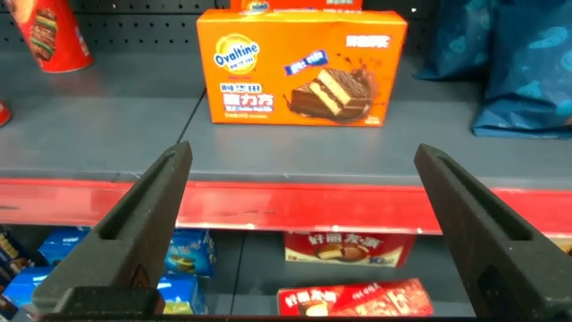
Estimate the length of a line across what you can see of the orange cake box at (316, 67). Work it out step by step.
Physical size ≈ 18.6 cm
Edge pixels: (203, 65), (396, 69)
Size in the image = √((396 − 203)² + (69 − 65)²) = 193 px
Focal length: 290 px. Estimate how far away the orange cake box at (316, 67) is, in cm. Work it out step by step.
Depth = focal length × physical size ÷ size in the image = 290 × 18.6 ÷ 193 = 27.9 cm
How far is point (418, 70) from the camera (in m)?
0.433
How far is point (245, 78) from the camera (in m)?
0.288
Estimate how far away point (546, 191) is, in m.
0.240
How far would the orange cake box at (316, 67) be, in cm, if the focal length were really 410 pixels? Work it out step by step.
Depth = focal length × physical size ÷ size in the image = 410 × 18.6 ÷ 193 = 39.5 cm
